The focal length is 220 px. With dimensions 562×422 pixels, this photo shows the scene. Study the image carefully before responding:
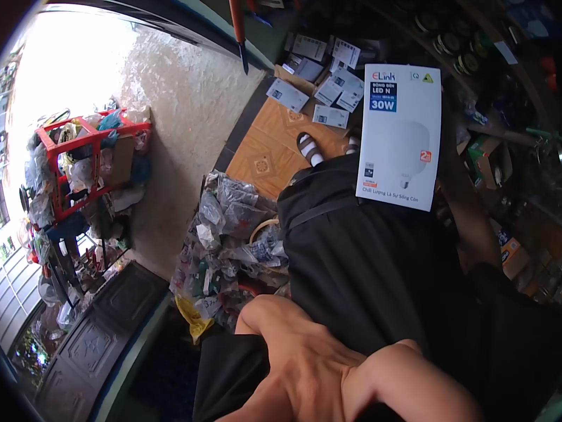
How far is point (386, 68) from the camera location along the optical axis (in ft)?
0.67

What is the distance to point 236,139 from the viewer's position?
130.1cm

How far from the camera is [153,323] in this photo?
1.56m

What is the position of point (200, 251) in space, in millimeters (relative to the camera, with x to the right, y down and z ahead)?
(-602, 297, 1500)

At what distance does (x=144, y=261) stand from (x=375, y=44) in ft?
8.49

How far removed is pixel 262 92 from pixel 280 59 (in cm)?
33.1

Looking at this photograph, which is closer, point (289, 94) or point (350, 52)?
point (350, 52)

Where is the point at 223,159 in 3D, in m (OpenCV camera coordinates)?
(-0.383, -0.337, 1.364)

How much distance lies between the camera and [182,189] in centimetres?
160.1

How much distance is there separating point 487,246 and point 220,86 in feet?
4.86

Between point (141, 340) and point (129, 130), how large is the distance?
1.70 meters

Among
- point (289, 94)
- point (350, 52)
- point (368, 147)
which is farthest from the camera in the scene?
point (289, 94)

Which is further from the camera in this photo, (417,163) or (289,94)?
(289,94)

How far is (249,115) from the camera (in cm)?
122.6

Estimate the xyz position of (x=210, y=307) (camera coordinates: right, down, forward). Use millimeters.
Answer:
(-593, 781, 1581)

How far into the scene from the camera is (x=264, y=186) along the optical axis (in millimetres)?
1379

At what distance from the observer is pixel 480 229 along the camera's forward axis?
23.6 centimetres

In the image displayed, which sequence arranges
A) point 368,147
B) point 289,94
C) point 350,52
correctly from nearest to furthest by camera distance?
1. point 368,147
2. point 350,52
3. point 289,94

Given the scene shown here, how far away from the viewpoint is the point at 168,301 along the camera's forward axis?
1.81 meters

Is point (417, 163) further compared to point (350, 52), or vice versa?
point (350, 52)

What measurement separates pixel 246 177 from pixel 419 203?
1.24 metres

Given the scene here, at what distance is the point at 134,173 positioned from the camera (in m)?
1.32

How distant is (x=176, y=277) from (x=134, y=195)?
814mm
